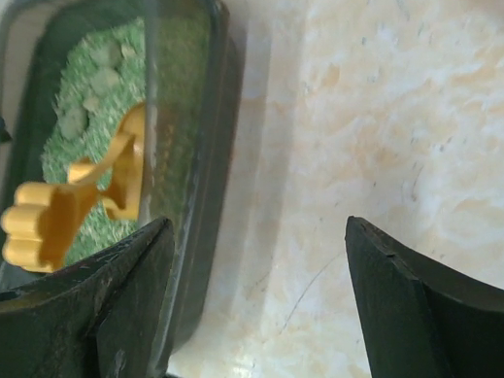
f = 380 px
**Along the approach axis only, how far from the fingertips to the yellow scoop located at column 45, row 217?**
0.027 metres

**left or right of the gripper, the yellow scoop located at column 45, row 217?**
Left

